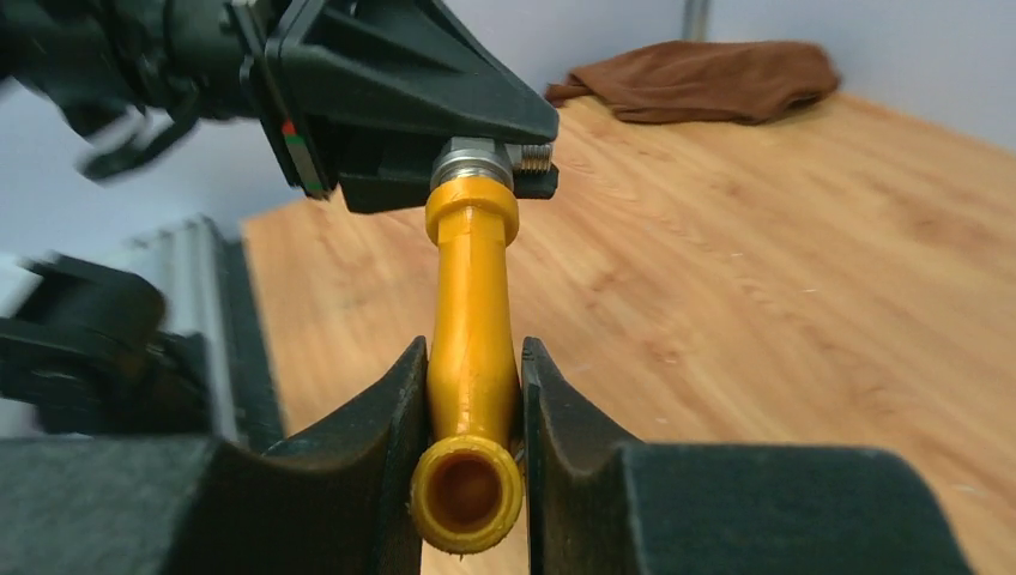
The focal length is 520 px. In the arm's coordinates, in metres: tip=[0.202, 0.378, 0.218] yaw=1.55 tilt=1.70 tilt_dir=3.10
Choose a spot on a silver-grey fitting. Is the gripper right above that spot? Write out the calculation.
Silver-grey fitting: at (475, 156)
Where the gripper would land: (482, 352)
Gap right in the picture: about 0.004 m
Gap up in the picture: about 0.041 m
Picture right, in the arm's axes = (cos(yaw), sin(yaw)) = (cos(1.55), sin(1.55)) = (0.021, 1.000)
Picture up, in the arm's axes = (-sin(yaw), cos(yaw)) = (-1.000, 0.021)
Move = gap right * picture right + gap up * picture up = 0.004 * (0.021, 1.000) + 0.041 * (-1.000, 0.021) = (-0.041, 0.005) m
Goal = tip + move = (0.202, 0.378) + (-0.041, 0.005) = (0.161, 0.383) m
Length of the move = sqrt((-0.041)^2 + 0.005^2) = 0.041 m
Lined up (within 0.02 m)? 0.041 >= 0.02, so no
